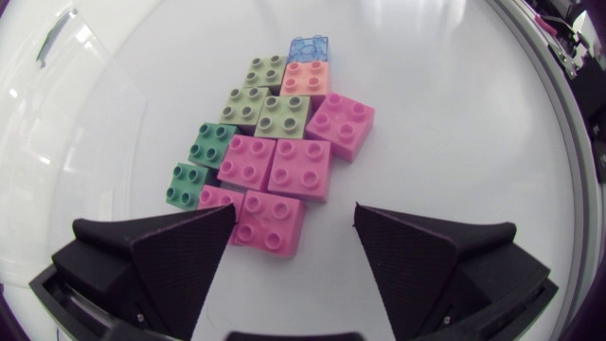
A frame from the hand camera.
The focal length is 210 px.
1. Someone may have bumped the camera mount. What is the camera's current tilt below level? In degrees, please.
68 degrees
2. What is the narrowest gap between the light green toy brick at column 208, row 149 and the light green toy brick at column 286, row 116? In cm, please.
1.5 cm
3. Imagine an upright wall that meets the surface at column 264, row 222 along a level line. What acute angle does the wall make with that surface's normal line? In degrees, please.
3 degrees
